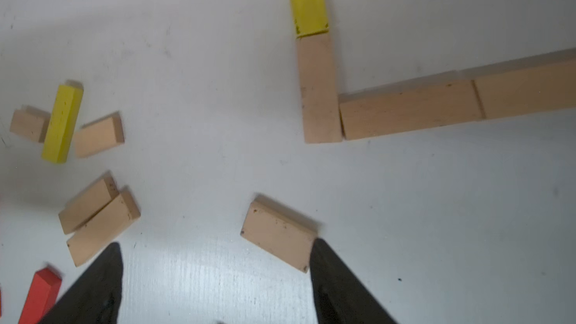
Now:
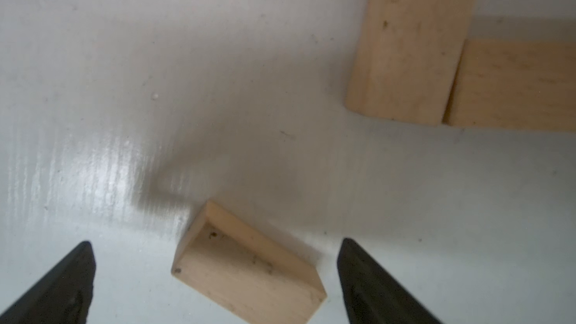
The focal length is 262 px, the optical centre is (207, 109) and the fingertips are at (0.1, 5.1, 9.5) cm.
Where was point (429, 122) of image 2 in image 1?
[337, 140]
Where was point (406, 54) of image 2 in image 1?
[315, 115]
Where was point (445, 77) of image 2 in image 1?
[335, 120]
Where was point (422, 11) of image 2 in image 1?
[316, 97]
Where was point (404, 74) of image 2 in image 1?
[317, 123]
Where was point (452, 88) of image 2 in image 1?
[341, 124]
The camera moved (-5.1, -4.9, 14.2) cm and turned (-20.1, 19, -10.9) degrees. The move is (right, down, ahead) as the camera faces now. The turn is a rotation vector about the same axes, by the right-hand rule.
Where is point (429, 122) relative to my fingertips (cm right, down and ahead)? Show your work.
Match in image 1: (337, 140)
Lens distortion: small
Corrected for the turn = (337, 140) rotated by (20.1, -19, 10.9) degrees = (242, 62)
Parallax in x = 242 - 429 = -187 px
Pixels from centre = 242 - 207 = 35 px
Depth = (focal length * move right - pixels from centre * move ahead) / parallax = (262 * (-5.1) - 35 * 14.2) / (-187) = (-1336.2 - 497) / (-187) = -1833.2 / (-187) = 9.8 cm
Right of the camera = (x - centre x) * depth / focal length = (429 - 207) * 9.8 / 262 = 8.3 cm
Down from the camera = (y - centre y) * depth / focal length = (122 - 109) * 9.8 / 262 = 0.5 cm
From the fingertips = (right, down, depth) - fingertips = (8.3, 0.5, 9.8) - (0.1, 5.1, 9.5) = (8.2, -4.6, 0.3) cm
Between the fingers? no
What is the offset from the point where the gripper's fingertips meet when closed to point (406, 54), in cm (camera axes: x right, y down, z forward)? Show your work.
Match in image 1: (315, 115)
Lens distortion: small
Corrected for the turn = (315, 115) rotated by (20.1, -19, 10.9) degrees = (230, 35)
Parallax in x = 230 - 406 = -176 px
Pixels from centre = 230 - 207 = 23 px
Depth = (focal length * move right - pixels from centre * move ahead) / parallax = (262 * (-5.1) - 23 * 14.2) / (-176) = (-1336.2 - 326.6) / (-176) = -1662.8 / (-176) = 9.4 cm
Right of the camera = (x - centre x) * depth / focal length = (406 - 207) * 9.4 / 262 = 7.1 cm
Down from the camera = (y - centre y) * depth / focal length = (54 - 109) * 9.4 / 262 = -2.0 cm
From the fingertips = (right, down, depth) - fingertips = (7.1, -2.0, 9.4) - (0.1, 5.1, 9.5) = (7.0, -7.1, -0.1) cm
Between the fingers? no
